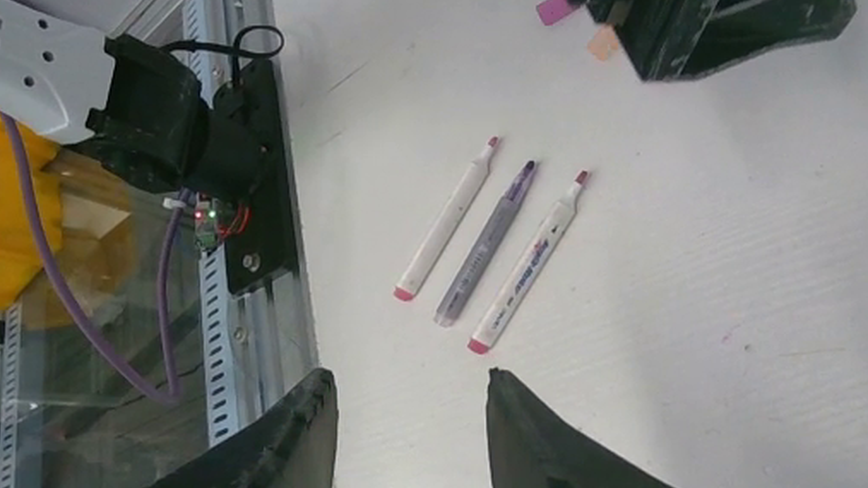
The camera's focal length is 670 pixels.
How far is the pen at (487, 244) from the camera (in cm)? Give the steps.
Actual span ≈ 10.3 cm
Opposite edges: (441, 324), (534, 163)
Span in pixels = √((534 - 441)² + (324 - 163)²) = 186 px
Distance = focal length × actual span / span in pixels = 670 × 10.3 / 186 = 37.1 cm
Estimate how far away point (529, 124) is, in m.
0.381
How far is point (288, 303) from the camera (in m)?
0.481
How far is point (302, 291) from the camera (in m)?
0.475
